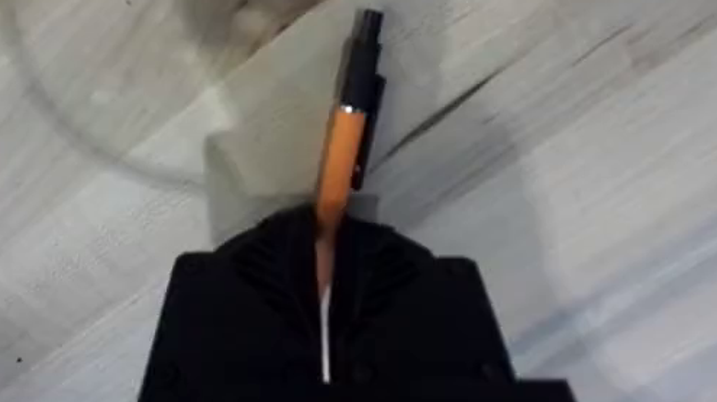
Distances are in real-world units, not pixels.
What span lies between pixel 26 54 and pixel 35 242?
0.072 m

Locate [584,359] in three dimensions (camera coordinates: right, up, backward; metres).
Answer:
(0.105, -0.074, -0.256)

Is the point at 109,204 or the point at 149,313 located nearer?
the point at 109,204

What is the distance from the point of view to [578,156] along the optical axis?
20.9 cm

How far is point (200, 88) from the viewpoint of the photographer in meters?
0.178

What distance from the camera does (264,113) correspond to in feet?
0.607

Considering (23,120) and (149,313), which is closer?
(23,120)

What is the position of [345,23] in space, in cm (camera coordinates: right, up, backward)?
(-0.4, 5.9, -17.5)

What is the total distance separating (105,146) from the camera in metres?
0.183

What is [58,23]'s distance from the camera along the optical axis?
0.534 ft

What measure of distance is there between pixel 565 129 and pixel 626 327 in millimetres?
107

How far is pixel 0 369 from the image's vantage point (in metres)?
0.218

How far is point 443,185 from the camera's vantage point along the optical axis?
0.207 metres

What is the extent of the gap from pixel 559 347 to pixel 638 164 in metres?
0.092

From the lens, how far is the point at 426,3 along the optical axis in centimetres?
17.6

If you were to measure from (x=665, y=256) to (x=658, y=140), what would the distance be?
5.6cm

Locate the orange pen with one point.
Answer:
(346, 122)
